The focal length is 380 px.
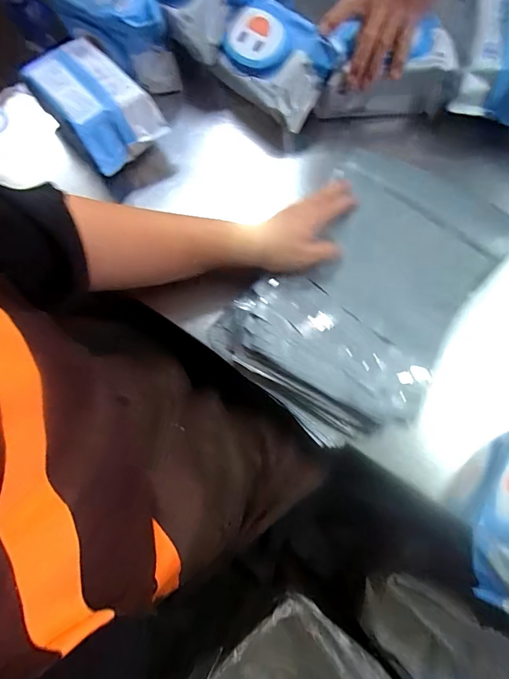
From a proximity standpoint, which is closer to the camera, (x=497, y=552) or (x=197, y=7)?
(x=497, y=552)

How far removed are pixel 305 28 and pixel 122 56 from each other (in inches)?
9.34

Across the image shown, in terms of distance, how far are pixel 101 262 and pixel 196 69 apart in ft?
1.237

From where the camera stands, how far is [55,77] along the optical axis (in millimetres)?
467

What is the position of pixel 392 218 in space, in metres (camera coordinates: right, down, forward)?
(0.176, -0.154, 0.489)

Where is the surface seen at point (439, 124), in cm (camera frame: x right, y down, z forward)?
(26.4, -30.6, 55.2)

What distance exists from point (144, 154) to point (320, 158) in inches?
9.45

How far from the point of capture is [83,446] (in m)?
0.295

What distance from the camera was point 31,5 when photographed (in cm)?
54.7

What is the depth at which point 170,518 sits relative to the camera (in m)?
0.338

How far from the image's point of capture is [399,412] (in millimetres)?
373

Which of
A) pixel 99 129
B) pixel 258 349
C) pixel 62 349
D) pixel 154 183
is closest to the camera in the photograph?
pixel 62 349

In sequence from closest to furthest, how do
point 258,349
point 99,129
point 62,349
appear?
1. point 62,349
2. point 258,349
3. point 99,129

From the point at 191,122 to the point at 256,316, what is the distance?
1.116 feet

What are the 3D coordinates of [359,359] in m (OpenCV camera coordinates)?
(0.113, 0.022, 0.409)

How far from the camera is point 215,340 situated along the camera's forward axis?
43.9cm

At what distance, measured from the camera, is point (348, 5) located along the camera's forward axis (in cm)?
46.5

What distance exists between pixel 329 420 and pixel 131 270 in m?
0.271

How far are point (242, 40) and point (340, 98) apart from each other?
145 mm

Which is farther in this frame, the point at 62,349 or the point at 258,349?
the point at 258,349

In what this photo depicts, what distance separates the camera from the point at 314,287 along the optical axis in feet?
1.444

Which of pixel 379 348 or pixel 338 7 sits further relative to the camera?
pixel 338 7

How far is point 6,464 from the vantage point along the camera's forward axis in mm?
204
